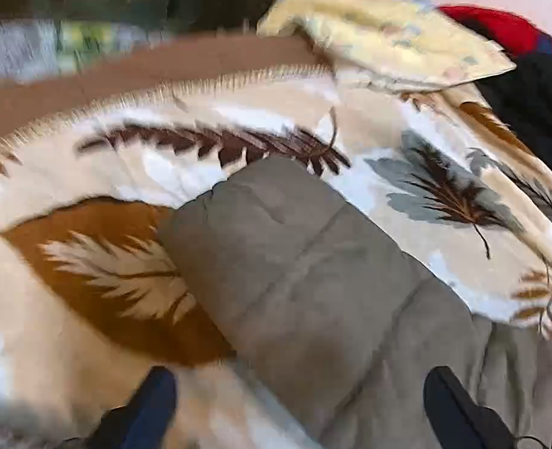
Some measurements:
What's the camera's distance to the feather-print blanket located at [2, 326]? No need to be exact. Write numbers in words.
One hundred sixty-one millimetres.

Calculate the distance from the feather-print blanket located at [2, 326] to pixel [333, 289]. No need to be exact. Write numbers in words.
One hundred ninety-nine millimetres.

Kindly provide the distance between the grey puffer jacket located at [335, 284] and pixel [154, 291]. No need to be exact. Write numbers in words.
One hundred nine millimetres.

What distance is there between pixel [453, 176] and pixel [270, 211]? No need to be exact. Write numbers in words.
Two hundred ten millimetres.

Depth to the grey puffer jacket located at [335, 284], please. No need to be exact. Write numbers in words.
Two hundred twenty-five millimetres.

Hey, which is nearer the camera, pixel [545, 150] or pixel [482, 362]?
Pixel [482, 362].

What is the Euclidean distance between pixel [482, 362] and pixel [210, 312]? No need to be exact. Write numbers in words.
One hundred seventy-seven millimetres.

